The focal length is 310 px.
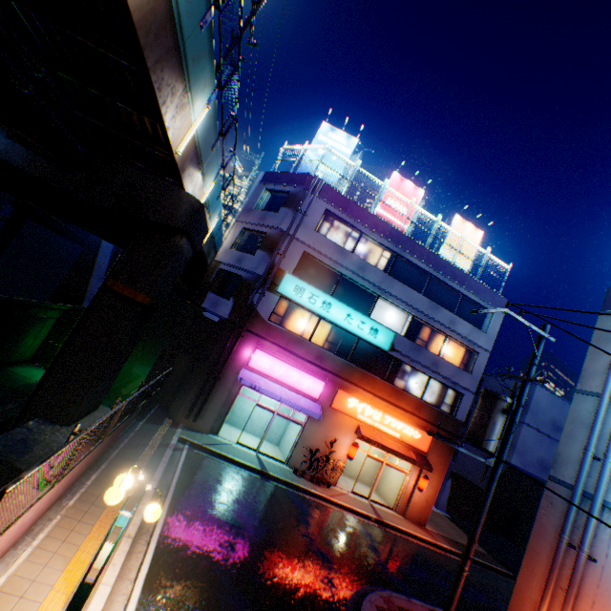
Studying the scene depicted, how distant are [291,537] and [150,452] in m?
5.99

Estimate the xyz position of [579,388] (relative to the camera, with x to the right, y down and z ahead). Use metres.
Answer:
(9.27, 2.79, 10.31)

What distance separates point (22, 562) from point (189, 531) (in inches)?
160

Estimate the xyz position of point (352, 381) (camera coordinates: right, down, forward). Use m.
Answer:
(2.81, 4.52, 18.19)

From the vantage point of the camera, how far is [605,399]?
926 centimetres

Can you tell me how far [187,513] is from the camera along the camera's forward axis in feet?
31.0

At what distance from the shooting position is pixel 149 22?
5.62m

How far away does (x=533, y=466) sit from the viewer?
2169 centimetres

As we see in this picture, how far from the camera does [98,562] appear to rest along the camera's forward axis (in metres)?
5.30

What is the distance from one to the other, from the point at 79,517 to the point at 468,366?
70.1 feet

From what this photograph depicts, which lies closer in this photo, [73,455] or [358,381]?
[73,455]

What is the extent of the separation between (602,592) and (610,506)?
2.02m

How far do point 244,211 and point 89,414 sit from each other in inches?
542

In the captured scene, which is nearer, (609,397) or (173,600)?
(173,600)

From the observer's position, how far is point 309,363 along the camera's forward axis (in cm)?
1762

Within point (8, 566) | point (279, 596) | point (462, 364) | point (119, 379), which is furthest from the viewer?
point (119, 379)

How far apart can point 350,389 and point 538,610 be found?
36.8 ft

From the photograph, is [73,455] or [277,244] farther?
[277,244]

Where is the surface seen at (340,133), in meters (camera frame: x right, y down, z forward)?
(2.37, -11.70, 20.73)

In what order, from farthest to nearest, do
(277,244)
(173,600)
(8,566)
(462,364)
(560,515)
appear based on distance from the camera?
(462,364) → (277,244) → (560,515) → (173,600) → (8,566)

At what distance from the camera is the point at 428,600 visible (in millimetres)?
11305

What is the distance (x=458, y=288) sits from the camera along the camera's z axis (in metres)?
20.5

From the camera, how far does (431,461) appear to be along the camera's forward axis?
19.1 meters
